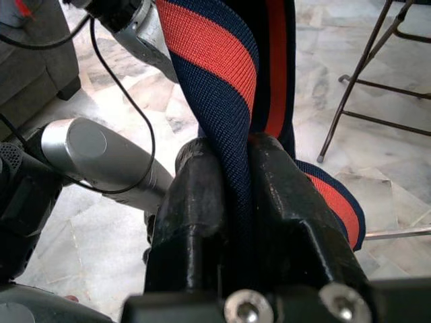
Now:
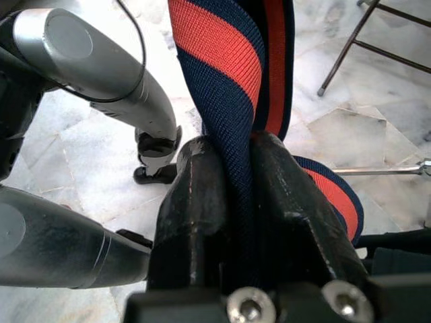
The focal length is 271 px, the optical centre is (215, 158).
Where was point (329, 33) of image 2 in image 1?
[319, 106]
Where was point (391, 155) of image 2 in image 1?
[404, 215]
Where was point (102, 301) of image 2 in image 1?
out of view
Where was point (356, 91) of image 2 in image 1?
[354, 156]
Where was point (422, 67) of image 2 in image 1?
[411, 129]
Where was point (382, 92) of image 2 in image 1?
[380, 154]
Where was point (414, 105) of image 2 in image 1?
[414, 164]
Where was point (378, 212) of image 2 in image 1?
hidden
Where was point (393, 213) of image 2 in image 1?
hidden
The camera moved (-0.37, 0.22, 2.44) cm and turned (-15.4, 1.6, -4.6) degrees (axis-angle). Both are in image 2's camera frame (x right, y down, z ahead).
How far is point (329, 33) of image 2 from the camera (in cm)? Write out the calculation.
Match in image 1: (319, 106)
Lens distortion: small
With the camera's turn undone = (319, 106) rotated by (15.4, -1.6, 4.6) degrees = (326, 35)
Shift in x = 326 - 329 = -3 px, too small to triangulate
Depth ≈ 124.3 cm
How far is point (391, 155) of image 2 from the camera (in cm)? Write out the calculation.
Match in image 1: (404, 215)
Lens distortion: small
With the camera's turn undone = (404, 215) rotated by (15.4, -1.6, 4.6) degrees = (386, 155)
Shift in x = 386 - 391 = -5 px, too small to triangulate
Depth ≈ 102.6 cm
